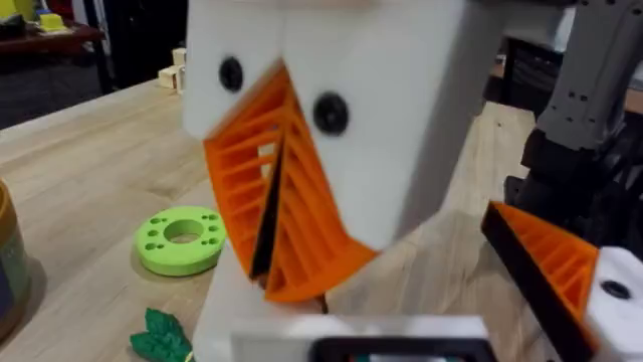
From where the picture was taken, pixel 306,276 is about 137 mm away.
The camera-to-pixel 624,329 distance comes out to 121 mm.
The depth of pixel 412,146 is 88 mm.
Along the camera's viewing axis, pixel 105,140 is 538 mm out.
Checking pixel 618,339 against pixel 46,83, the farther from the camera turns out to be pixel 46,83.
